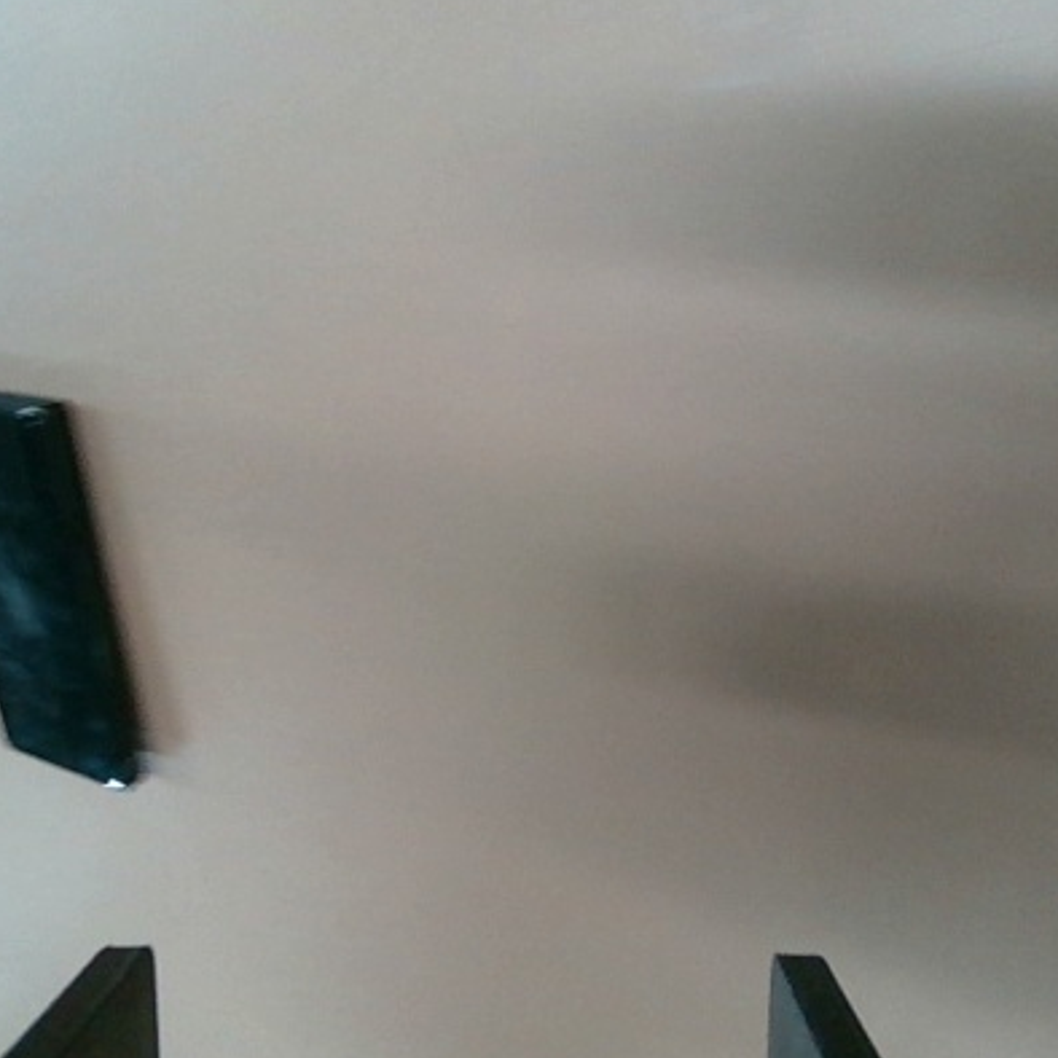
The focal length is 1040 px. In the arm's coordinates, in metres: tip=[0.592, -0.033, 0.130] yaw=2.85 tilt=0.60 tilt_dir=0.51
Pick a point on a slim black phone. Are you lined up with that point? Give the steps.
Slim black phone: pixel (25, 578)
Going straight down, the gripper lands at: (717, 579)
Error right in the picture ≈ -0.259 m
Error up in the picture ≈ -0.049 m
Picture right, in the arm's axes = (cos(yaw), sin(yaw)) = (cos(2.85), sin(2.85)) = (-0.958, 0.287)
Picture up, in the arm's axes = (-sin(yaw), cos(yaw)) = (-0.287, -0.958)
Move = error right · picture right + error up · picture up = -0.259 · (-0.958, 0.287) + (-0.049) · (-0.287, -0.958) = (0.262, -0.027) m
Target = tip + move = (0.592, -0.033) + (0.262, -0.027) = (0.854, -0.060) m
Distance to move = √(0.262² + (-0.027)²) = 0.263 m
Lined up (within 0.02 m)? 0.263 ≥ 0.02, so no
